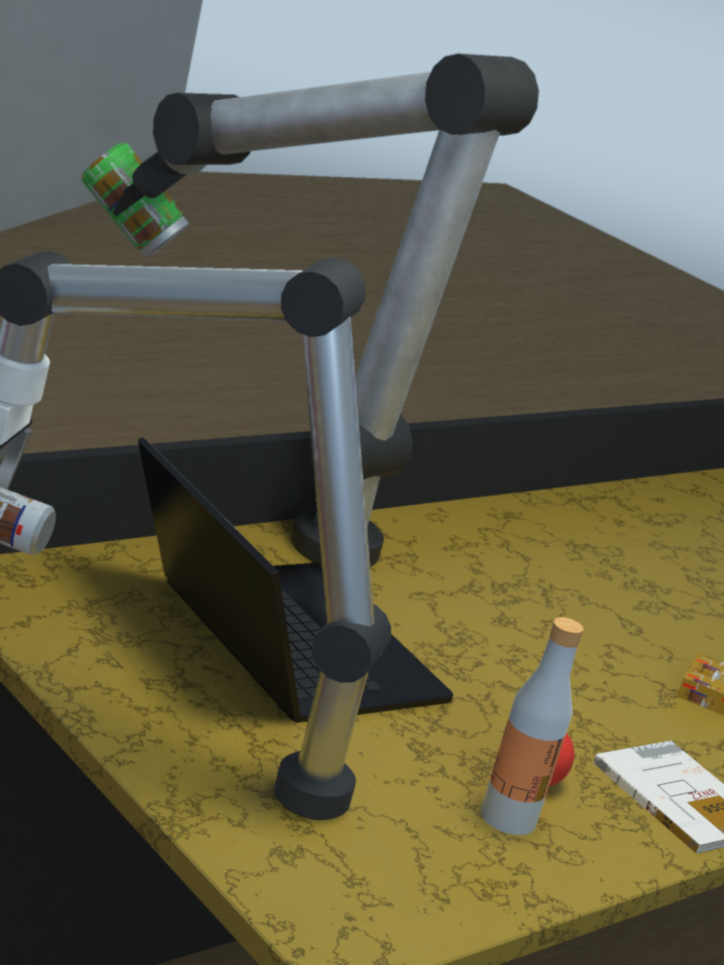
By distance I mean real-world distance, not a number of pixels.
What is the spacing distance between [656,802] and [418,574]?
1.736 ft

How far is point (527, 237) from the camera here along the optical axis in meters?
7.252

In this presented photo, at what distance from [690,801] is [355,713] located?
0.431 meters

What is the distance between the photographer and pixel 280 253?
20.346 ft

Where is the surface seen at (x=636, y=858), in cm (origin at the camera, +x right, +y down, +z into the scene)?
(28.3, 38.7, 182.0)

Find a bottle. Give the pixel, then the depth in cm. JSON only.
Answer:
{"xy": [534, 737], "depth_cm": 176.2}

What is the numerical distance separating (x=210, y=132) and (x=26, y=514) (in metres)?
0.693

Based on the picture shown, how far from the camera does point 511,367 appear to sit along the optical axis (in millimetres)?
5636

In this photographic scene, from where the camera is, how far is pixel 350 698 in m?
1.712

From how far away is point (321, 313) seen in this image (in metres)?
1.579

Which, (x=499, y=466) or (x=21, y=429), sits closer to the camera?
(x=21, y=429)

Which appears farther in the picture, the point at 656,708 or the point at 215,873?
the point at 656,708

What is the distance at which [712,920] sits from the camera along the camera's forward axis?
3.072 meters

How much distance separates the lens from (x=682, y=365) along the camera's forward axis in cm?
609.3

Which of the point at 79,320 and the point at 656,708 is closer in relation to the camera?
the point at 656,708

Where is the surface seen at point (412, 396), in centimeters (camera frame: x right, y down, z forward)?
(14.8, -25.3, 517.1)

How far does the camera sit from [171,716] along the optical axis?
6.108ft

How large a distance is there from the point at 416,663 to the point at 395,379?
362mm

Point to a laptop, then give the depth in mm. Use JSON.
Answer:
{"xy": [255, 604], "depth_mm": 1870}
